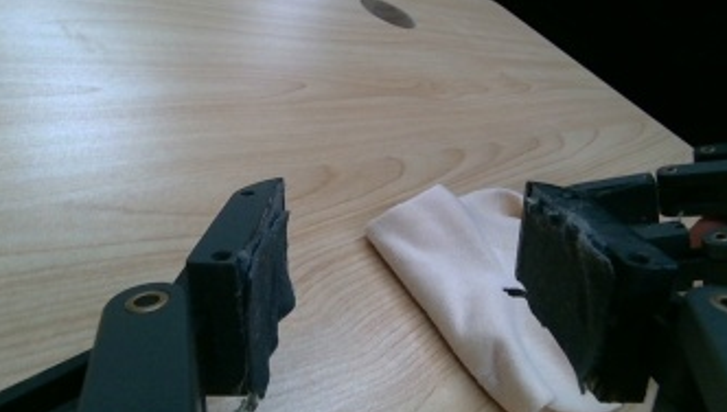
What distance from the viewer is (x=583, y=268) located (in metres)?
0.081

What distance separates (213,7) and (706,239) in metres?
0.257

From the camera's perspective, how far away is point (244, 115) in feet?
0.662

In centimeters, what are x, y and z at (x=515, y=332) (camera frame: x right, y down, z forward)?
(5.0, 4.2, 15.7)

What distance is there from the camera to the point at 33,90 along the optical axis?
0.161 meters

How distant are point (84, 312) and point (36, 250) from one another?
0.073 feet

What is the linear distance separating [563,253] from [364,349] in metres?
0.072

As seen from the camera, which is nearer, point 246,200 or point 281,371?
point 246,200

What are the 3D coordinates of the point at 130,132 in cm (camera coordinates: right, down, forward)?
(-8.2, -2.6, 16.6)

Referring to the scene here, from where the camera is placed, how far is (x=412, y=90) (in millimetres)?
294

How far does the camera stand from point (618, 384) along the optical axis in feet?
0.246

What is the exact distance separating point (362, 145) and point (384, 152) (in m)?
0.012

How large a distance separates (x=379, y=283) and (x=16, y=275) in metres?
0.103

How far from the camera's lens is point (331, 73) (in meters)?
0.267

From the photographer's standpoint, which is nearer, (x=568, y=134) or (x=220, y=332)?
(x=220, y=332)

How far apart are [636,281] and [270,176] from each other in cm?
13.5

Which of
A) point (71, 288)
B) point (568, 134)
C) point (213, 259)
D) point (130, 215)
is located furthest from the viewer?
point (568, 134)

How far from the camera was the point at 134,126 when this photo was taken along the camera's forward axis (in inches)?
6.65

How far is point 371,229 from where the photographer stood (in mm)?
176

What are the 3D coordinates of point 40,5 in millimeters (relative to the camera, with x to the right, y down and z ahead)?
(-138, -86, 199)

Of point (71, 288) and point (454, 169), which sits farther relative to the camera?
point (454, 169)

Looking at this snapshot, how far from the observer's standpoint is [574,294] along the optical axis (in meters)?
0.084

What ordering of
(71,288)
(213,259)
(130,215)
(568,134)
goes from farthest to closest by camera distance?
(568,134), (130,215), (71,288), (213,259)
